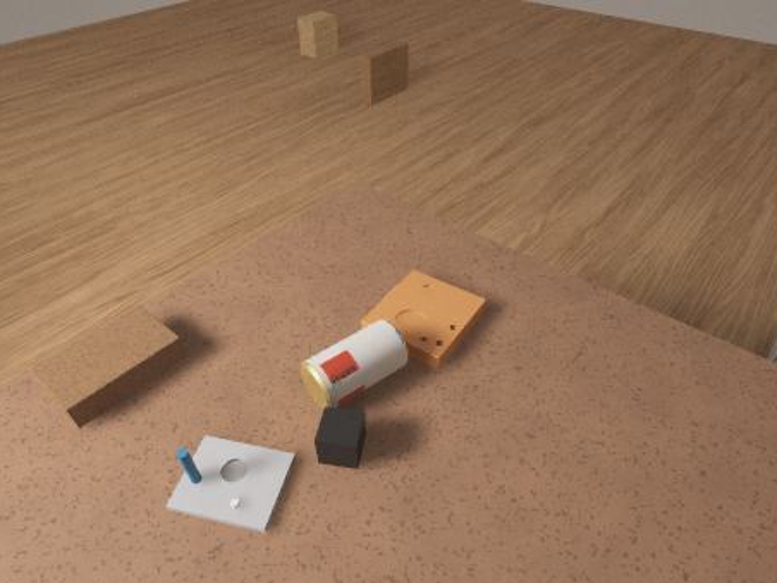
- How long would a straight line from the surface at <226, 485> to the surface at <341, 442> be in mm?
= 132
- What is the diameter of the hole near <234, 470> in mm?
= 29
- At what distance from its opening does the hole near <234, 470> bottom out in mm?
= 4
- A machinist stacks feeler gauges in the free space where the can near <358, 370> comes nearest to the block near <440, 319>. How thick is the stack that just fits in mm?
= 8
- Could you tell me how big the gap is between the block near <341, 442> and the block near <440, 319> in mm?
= 133
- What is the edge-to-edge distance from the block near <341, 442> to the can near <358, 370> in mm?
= 13
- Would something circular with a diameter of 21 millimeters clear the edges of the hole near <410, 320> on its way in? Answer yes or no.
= yes
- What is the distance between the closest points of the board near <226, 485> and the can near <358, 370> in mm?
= 62
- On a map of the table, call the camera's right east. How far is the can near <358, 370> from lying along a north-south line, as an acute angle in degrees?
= 52
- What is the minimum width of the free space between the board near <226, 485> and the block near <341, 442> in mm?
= 27
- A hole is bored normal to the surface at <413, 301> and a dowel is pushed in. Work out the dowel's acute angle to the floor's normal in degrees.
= 1
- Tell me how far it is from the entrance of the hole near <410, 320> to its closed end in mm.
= 3
